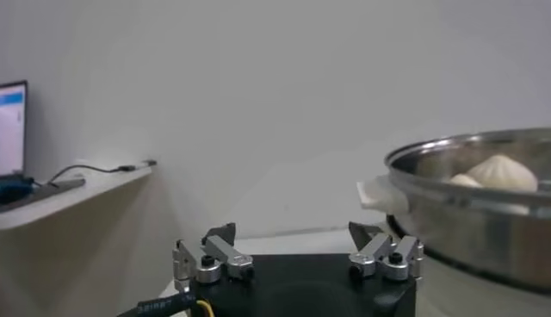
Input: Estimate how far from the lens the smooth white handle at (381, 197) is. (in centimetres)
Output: Around 28.9 cm.
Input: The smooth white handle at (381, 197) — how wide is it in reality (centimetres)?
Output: Around 4.2 cm.
